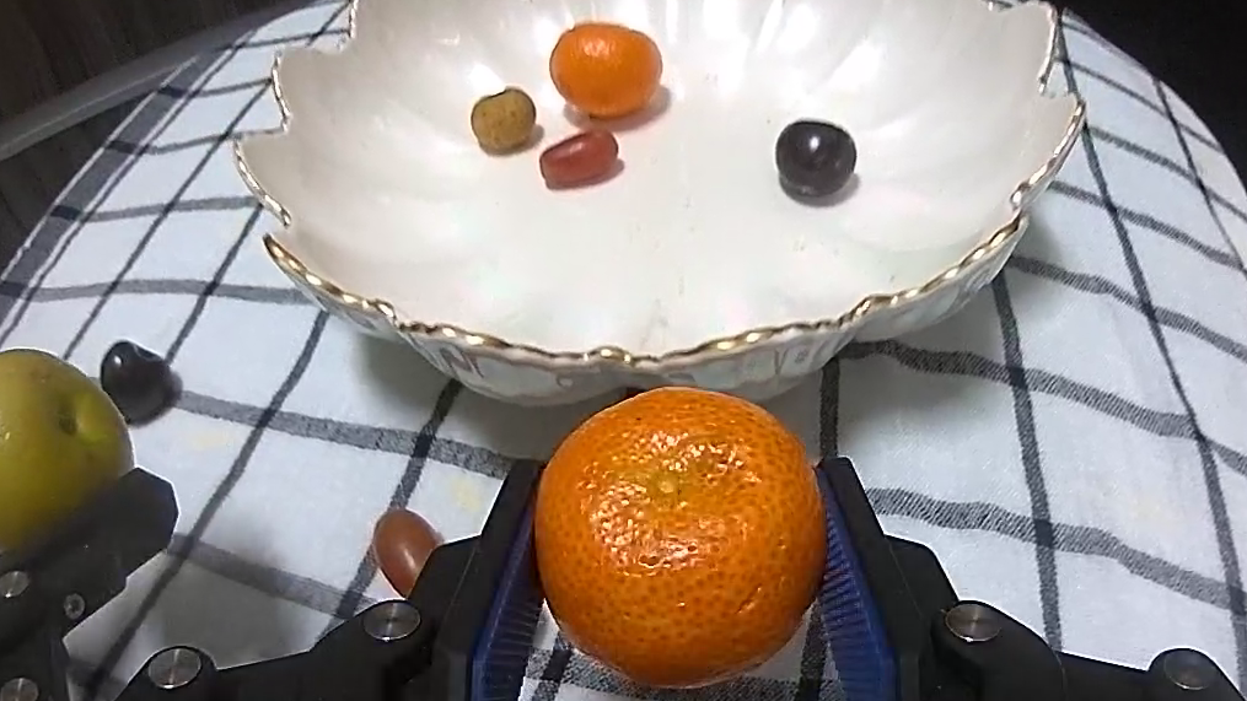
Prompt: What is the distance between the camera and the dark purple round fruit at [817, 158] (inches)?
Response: The camera is 10.2 inches from the dark purple round fruit at [817, 158].

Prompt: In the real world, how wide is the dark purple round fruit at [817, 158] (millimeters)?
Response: Around 28 millimeters, I'd say.

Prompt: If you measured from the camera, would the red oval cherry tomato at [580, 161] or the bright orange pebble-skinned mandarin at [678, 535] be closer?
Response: Closer: the bright orange pebble-skinned mandarin

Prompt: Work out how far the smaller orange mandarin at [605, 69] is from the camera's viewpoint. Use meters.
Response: The smaller orange mandarin at [605, 69] sits about 0.293 meters away.

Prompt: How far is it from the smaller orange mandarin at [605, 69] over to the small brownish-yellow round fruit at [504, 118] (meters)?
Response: roughly 0.045 meters

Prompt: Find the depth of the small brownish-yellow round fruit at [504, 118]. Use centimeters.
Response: Roughly 29.3 centimeters.

